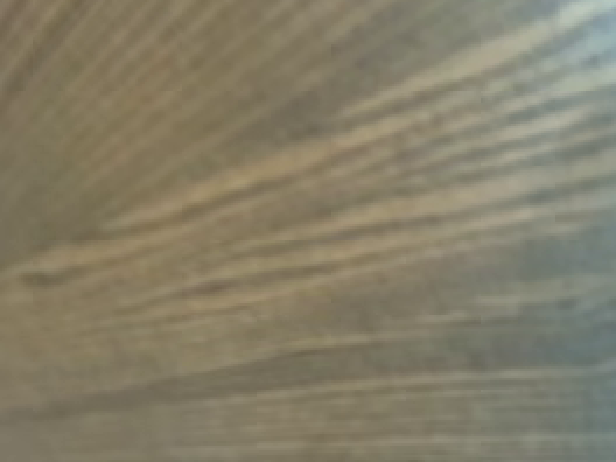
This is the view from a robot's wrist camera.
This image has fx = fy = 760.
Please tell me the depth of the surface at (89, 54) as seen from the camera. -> Roughly 31cm.
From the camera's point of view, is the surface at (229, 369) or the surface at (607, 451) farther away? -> I'd go with the surface at (229, 369).
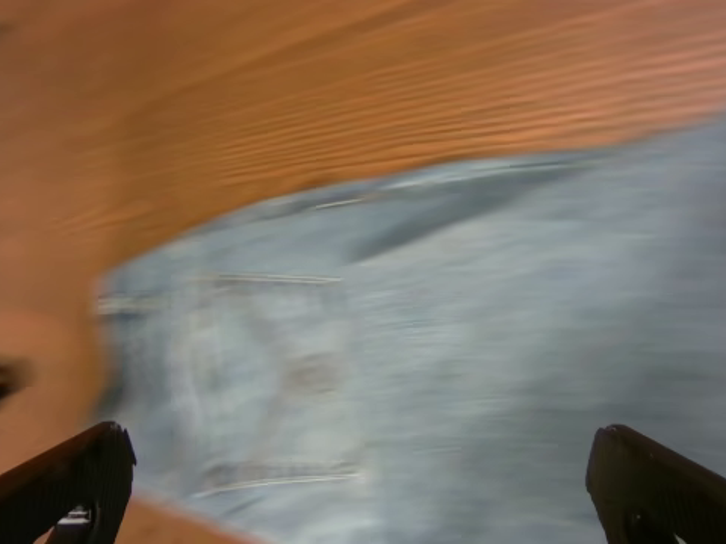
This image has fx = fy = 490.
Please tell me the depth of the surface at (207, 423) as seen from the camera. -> Roughly 35cm.
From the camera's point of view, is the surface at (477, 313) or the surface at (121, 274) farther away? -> I'd go with the surface at (121, 274).
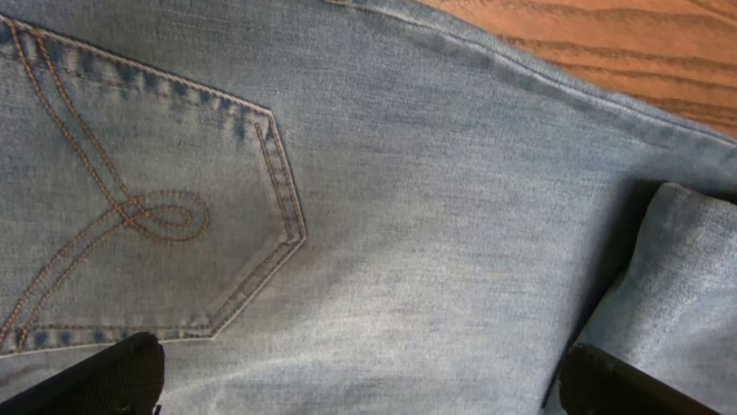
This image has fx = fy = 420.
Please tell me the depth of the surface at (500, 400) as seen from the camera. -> Roughly 27cm.
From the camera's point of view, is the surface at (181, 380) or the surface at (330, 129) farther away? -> I'd go with the surface at (181, 380).
